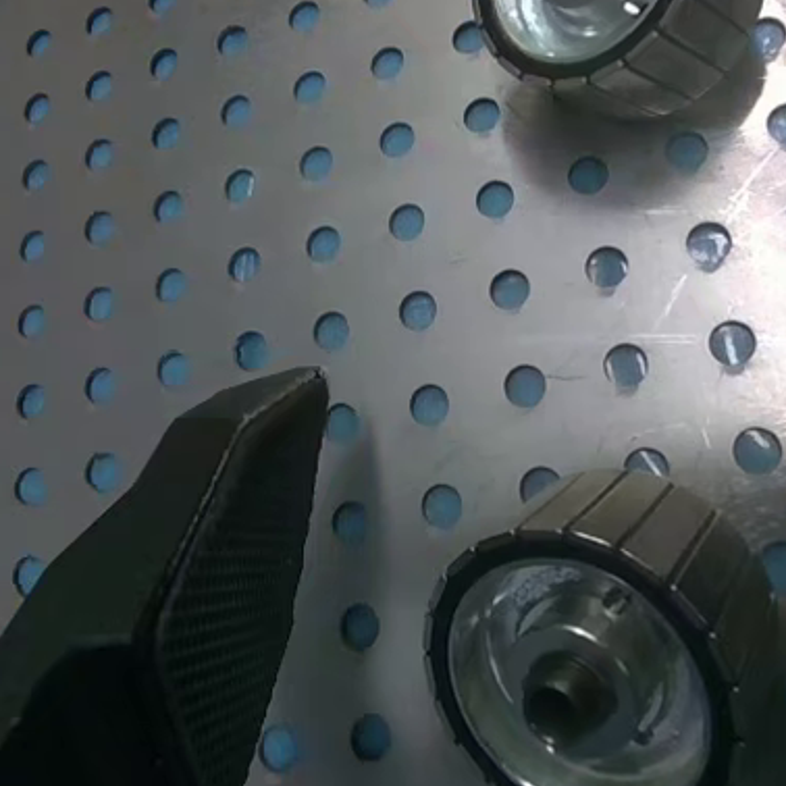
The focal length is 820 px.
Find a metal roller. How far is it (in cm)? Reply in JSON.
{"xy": [601, 635], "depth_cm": 8.7}
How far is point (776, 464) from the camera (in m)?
0.109
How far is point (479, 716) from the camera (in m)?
0.097
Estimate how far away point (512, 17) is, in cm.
11.6
